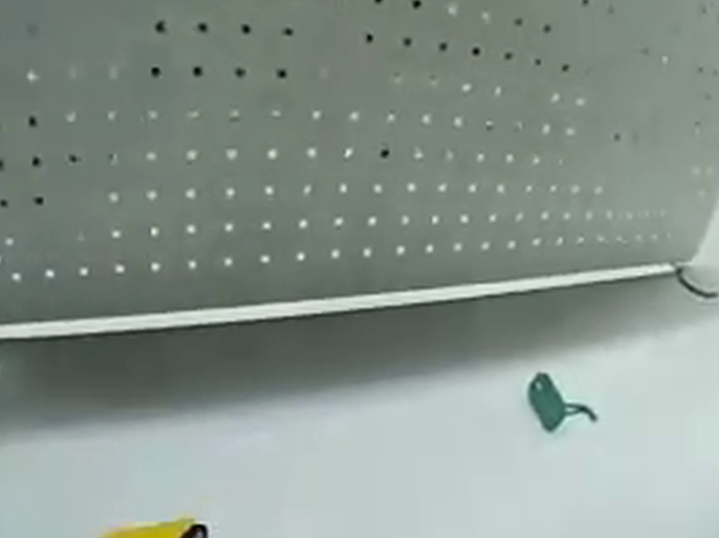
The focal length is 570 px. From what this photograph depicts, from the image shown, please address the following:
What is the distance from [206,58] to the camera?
312mm

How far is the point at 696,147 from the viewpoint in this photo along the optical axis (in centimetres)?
47.6

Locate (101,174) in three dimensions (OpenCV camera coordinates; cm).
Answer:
(-16.4, -5.5, 32.8)

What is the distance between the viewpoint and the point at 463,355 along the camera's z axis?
0.42 meters

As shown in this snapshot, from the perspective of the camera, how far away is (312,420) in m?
0.35

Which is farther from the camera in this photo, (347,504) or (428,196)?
(428,196)

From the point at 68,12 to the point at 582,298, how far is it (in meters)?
0.47

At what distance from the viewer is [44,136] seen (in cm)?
30.3

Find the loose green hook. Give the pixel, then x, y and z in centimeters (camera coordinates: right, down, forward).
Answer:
[558, 401], at (12.7, 8.8, 35.1)

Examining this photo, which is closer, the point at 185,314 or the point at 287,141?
the point at 287,141

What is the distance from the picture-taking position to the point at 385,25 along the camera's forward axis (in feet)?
1.09

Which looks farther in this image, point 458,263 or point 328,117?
point 458,263

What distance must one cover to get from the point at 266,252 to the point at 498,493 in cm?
21.9

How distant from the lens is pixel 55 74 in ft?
0.94

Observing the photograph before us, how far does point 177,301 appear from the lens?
15.53 inches

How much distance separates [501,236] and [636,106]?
0.16 m

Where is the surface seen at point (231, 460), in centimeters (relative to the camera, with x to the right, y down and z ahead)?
(-7.8, 10.7, 31.3)

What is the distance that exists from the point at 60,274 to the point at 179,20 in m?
0.18
